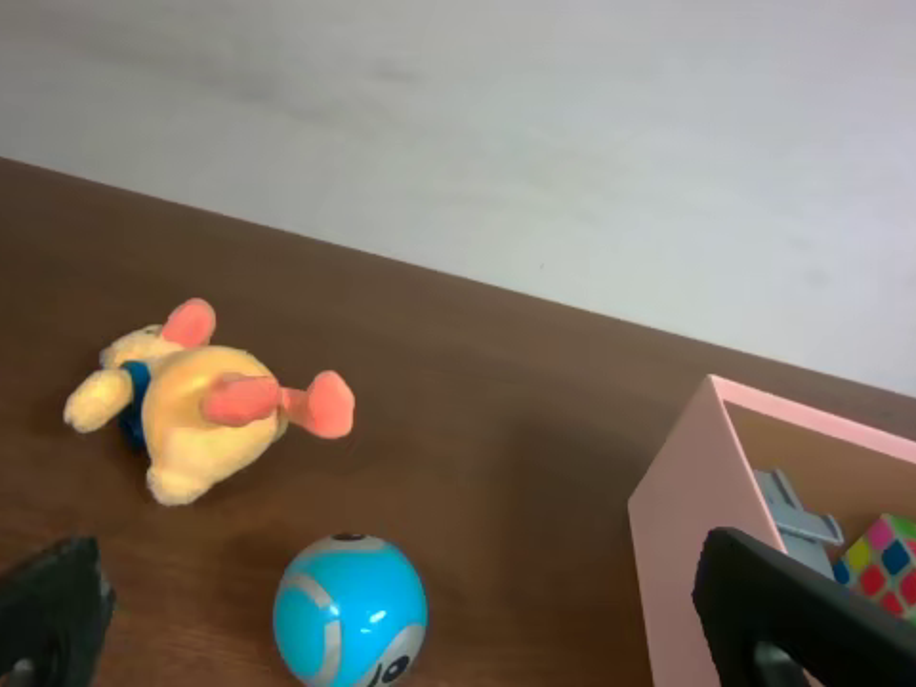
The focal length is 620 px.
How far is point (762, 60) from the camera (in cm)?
51.6
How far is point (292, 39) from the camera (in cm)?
52.1
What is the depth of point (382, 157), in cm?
56.8
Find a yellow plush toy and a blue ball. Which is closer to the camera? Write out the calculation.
Yellow plush toy: at (197, 399), depth ≈ 27.7 cm
Blue ball: at (350, 598), depth ≈ 21.6 cm
Compare the depths: 21.6 < 27.7
Closer: blue ball
